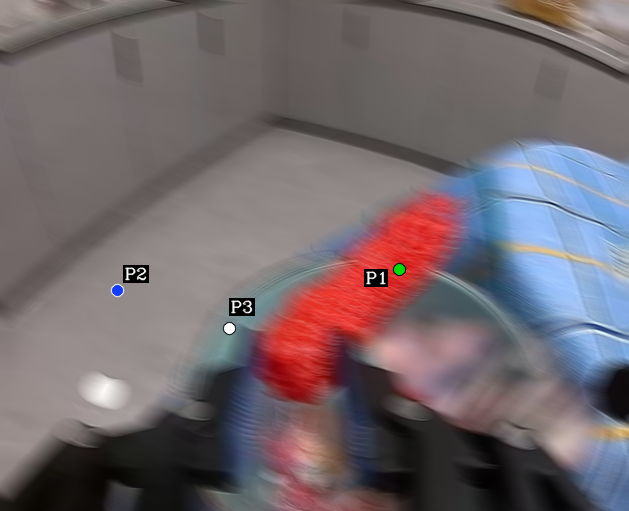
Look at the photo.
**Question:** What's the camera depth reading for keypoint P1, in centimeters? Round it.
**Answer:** 14

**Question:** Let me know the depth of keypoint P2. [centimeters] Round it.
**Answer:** 99

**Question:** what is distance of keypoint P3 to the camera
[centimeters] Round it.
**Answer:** 22

